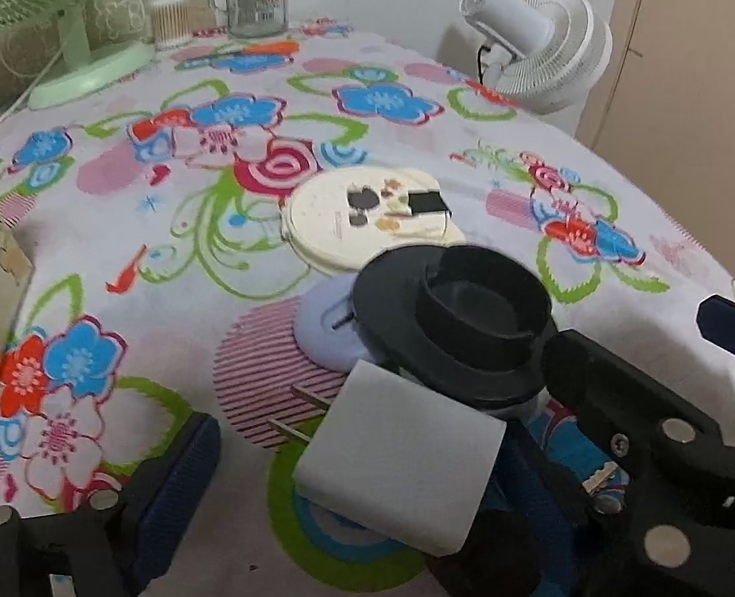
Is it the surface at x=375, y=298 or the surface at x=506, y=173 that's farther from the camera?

the surface at x=506, y=173

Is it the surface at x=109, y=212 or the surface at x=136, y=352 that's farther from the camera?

the surface at x=109, y=212

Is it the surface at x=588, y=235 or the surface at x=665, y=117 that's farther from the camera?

the surface at x=665, y=117

